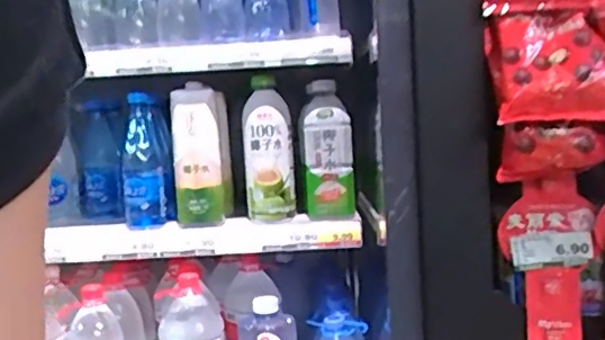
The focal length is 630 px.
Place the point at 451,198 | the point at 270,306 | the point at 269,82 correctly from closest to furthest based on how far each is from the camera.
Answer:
the point at 451,198
the point at 270,306
the point at 269,82

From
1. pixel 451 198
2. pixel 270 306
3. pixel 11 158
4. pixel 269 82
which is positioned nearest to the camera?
pixel 11 158

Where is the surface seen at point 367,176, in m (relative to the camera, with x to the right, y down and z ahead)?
(0.124, 0.012, 1.221)

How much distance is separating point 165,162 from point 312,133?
26.2 centimetres

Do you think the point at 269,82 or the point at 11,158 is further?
the point at 269,82

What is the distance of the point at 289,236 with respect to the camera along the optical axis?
1065 millimetres

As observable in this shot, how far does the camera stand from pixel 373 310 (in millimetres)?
1503

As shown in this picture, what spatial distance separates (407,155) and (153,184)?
51.0 cm

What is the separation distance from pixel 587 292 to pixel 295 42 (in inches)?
23.95

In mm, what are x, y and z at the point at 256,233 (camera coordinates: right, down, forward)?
(-78, 109, 1089)

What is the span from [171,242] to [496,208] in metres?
0.545

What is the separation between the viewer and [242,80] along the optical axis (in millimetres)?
1135

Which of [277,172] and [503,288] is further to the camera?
[277,172]

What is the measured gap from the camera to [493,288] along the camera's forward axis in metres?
0.792

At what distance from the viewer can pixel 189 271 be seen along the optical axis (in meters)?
1.035

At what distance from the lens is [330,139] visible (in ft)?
3.556

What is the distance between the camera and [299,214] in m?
1.119

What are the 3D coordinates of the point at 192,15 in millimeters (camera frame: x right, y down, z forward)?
(-190, -269, 1102)

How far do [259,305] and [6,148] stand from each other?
879 millimetres

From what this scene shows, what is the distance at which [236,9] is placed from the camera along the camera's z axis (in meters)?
1.128

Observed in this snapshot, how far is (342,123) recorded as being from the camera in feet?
3.617

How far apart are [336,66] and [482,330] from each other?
0.533 m

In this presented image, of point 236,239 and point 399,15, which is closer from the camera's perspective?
point 399,15
